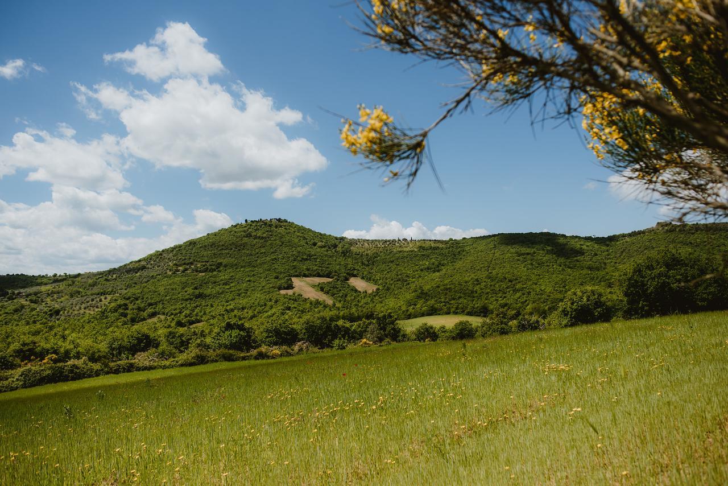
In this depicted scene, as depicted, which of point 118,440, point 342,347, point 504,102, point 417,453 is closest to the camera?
point 504,102

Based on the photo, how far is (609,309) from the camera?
38.1 metres

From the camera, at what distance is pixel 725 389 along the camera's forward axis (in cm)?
601

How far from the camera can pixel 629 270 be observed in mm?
33781

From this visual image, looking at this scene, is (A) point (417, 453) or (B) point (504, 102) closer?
(B) point (504, 102)

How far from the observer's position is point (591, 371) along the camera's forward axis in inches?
368

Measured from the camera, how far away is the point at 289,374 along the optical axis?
63.6ft

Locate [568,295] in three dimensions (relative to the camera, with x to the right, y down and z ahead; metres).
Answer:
(21.45, 5.46, 36.72)

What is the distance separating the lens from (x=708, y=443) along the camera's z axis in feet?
14.4

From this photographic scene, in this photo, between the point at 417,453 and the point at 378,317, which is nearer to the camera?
the point at 417,453

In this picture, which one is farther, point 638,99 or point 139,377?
point 139,377

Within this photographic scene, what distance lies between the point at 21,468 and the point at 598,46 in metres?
12.1

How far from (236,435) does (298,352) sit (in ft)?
112

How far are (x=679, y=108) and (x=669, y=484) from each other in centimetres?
480

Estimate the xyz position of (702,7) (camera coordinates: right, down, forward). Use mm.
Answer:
(3048, -2122, 3150)

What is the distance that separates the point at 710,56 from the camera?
12.9 ft

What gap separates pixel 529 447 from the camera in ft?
16.8

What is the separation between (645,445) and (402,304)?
246 ft

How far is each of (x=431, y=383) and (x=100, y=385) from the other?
86.3ft

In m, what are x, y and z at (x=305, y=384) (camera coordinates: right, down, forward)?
(-2.47, 5.93, 14.70)

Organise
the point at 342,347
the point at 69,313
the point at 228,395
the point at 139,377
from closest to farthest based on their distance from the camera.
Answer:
the point at 228,395 < the point at 139,377 < the point at 342,347 < the point at 69,313

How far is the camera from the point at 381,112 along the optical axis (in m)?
3.68

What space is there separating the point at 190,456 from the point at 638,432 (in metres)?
7.85
